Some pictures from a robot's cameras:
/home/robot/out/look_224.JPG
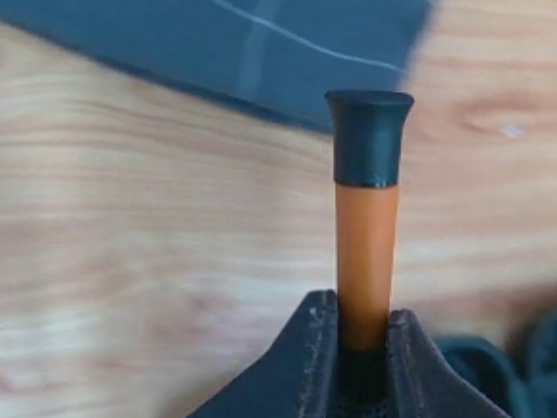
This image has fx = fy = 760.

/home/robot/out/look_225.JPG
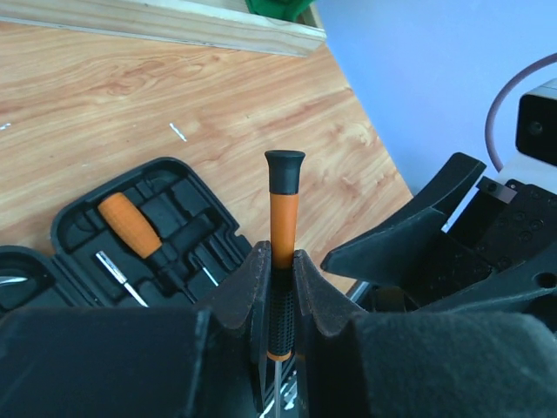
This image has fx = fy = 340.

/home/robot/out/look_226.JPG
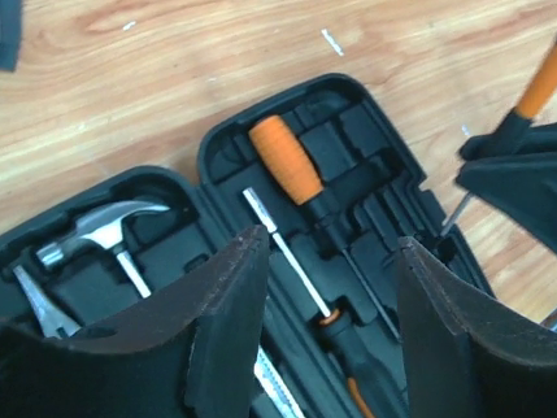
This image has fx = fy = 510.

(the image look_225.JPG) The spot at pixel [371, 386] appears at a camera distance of 3 cm.
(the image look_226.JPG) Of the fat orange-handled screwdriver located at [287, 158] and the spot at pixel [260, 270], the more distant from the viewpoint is the fat orange-handled screwdriver located at [287, 158].
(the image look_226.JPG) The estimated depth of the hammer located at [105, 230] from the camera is 30 cm.
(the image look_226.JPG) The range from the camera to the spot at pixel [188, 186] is 31 cm.
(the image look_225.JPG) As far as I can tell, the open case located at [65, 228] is 28 cm from the camera.
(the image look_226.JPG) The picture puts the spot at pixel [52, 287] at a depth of 29 cm.
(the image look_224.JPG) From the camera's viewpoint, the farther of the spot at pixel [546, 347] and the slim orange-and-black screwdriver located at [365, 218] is the spot at pixel [546, 347].
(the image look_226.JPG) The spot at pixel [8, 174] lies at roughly 32 cm from the camera.
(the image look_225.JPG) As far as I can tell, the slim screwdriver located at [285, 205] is 13 cm from the camera.
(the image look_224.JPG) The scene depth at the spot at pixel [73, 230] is 30 cm.
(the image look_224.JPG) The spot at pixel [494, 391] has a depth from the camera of 32 cm.
